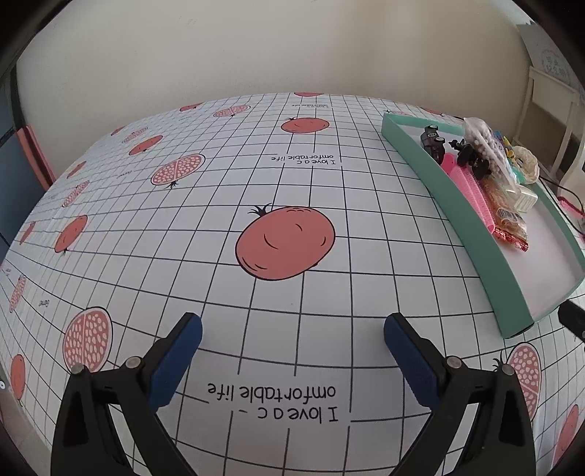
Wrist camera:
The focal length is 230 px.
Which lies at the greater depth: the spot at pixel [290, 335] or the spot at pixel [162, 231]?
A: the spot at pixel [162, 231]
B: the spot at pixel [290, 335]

A: the spot at pixel [162, 231]

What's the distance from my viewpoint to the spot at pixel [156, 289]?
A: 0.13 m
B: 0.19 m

A: 0.13 m

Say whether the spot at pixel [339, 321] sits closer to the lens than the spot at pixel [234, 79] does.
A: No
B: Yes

B: Yes

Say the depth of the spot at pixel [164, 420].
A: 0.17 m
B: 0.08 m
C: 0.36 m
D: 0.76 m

B: 0.08 m

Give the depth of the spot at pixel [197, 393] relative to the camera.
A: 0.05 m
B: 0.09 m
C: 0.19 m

B: 0.09 m

